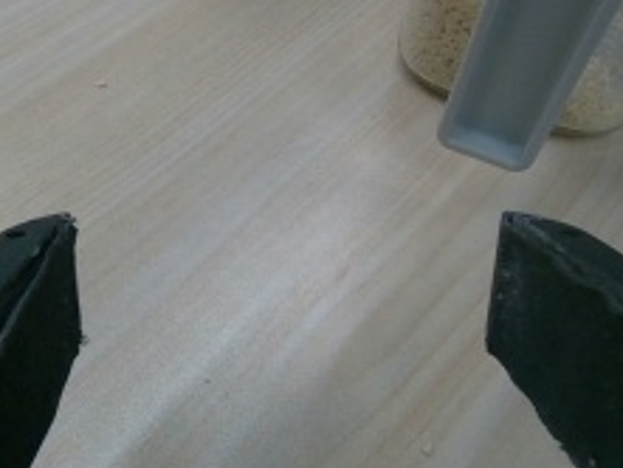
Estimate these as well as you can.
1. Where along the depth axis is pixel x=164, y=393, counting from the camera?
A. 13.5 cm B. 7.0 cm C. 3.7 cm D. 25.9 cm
A
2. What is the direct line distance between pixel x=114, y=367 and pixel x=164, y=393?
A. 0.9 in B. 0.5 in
B
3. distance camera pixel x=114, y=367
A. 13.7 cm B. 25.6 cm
A
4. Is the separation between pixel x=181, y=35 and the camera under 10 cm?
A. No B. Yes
A
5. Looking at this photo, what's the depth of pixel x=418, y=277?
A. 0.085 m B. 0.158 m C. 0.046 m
B
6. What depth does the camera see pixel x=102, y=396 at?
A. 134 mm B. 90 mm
A
